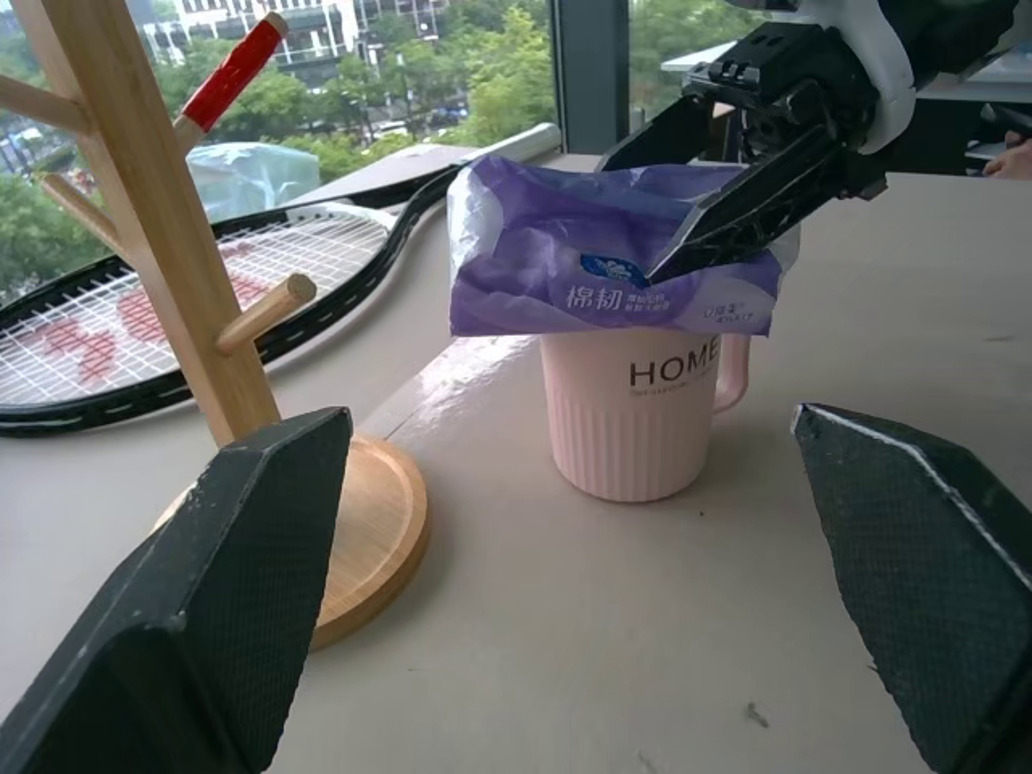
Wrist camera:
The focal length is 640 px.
Input: What's the minimum gripper opening that fits around the small white ceramic mug @ 644,423? (in cm)
Output: 6.9 cm
